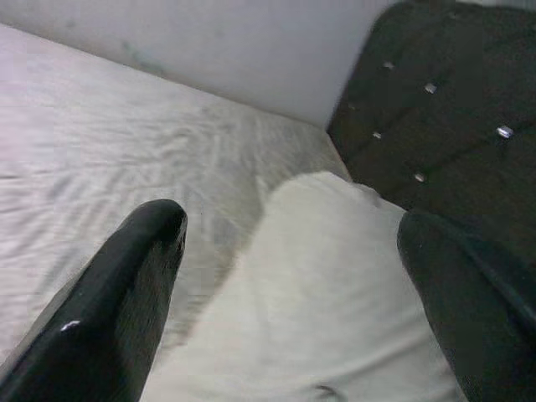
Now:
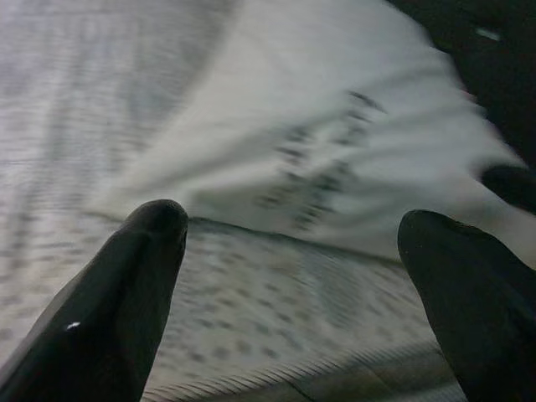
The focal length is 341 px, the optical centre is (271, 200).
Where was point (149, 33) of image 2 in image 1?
[196, 208]
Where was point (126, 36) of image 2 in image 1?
hidden
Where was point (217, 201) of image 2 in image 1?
out of view
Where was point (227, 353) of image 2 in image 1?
out of view
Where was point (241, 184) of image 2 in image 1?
out of view
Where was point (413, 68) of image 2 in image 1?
[384, 353]
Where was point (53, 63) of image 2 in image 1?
hidden
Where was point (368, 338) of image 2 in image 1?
out of view
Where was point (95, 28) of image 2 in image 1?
hidden
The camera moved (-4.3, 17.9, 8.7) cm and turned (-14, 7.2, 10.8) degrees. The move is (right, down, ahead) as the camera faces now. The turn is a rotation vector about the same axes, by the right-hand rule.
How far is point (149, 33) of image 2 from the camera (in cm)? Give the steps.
Match in image 1: (196, 208)
Lens distortion: small
Corrected for the turn = (196, 208) rotated by (14, -7.2, -10.8) degrees = (143, 142)
Shift in y = 142 - 33 = 109 px
Pixels from centre = 142 - 200 = -58 px
Depth = (focal length · move down - pixels from centre · move ahead) / shift = (341 · 17.9 - (-58) · 8.7) / 109 = (6103.9 - (-504.6)) / 109 = 6608.5 / 109 = 60.6 cm
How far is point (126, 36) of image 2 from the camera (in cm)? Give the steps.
Match in image 1: hidden, so can't triangulate
Estimated depth ≈ 56.3 cm
